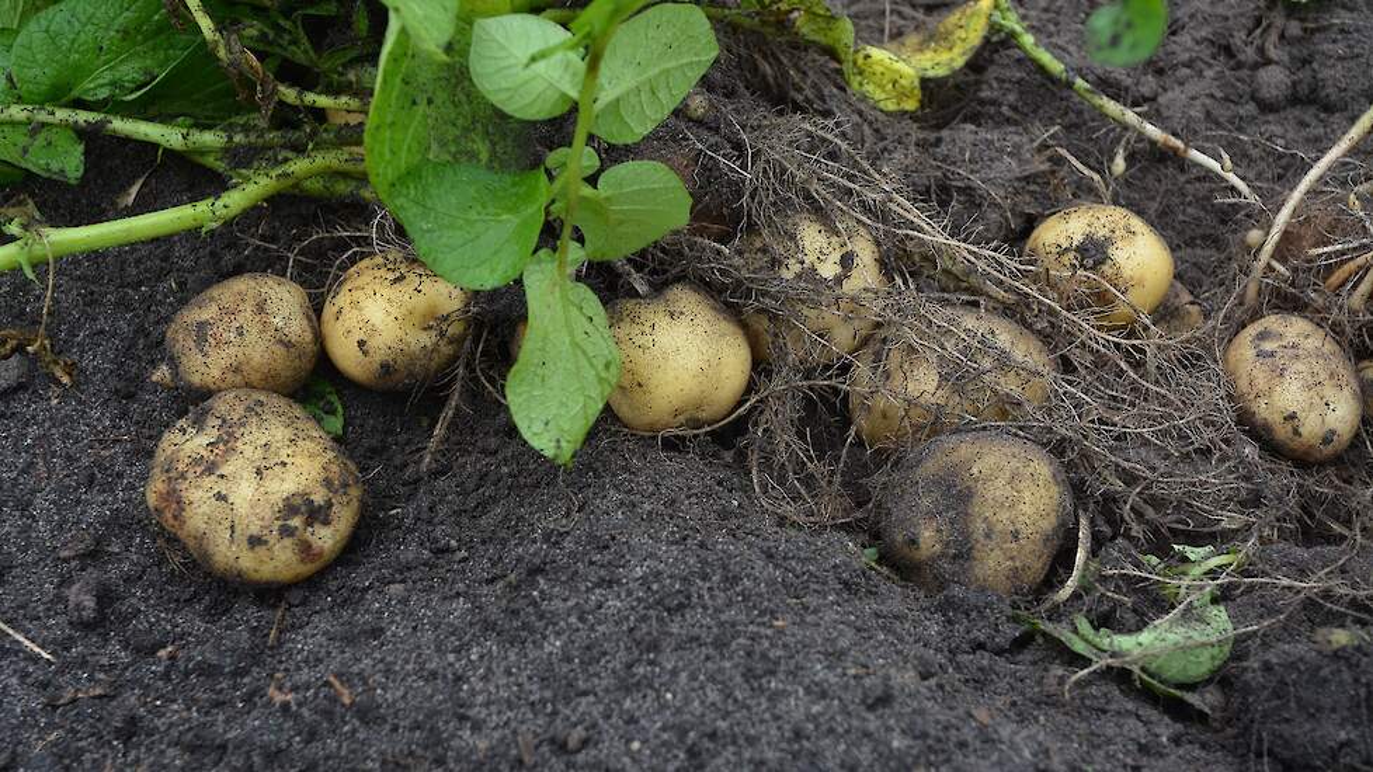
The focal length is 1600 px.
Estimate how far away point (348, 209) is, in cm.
64.6
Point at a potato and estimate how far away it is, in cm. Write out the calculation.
Position in the image: (254, 487)
Edges: (162, 440), (347, 538)
Size in pixels = √((347 - 162)² + (538 - 440)²) = 209 px
Real size ≈ 7.1 cm
Depth = focal length · real size / size in pixels = 1600 · 7.1 / 209 = 54.4 cm
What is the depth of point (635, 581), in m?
0.525
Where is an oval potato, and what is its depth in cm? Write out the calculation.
Position in the image: (1295, 386)
Edges: (1250, 324), (1341, 452)
Size in pixels = √((1341 - 1250)² + (452 - 324)²) = 157 px
Real size ≈ 6.1 cm
Depth = focal length · real size / size in pixels = 1600 · 6.1 / 157 = 62.2 cm
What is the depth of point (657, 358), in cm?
57.3
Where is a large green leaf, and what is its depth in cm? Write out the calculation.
Position in the image: (562, 362)
Edges: (551, 253), (559, 461)
Size in pixels = √((559 - 551)² + (461 - 253)²) = 208 px
Real size ≈ 6.7 cm
Depth = focal length · real size / size in pixels = 1600 · 6.7 / 208 = 51.5 cm
